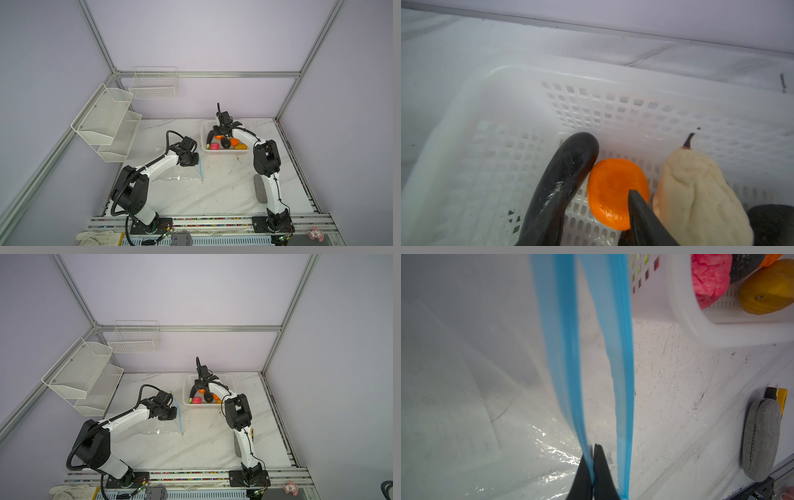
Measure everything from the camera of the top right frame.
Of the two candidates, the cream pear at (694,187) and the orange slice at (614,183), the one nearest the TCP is the orange slice.
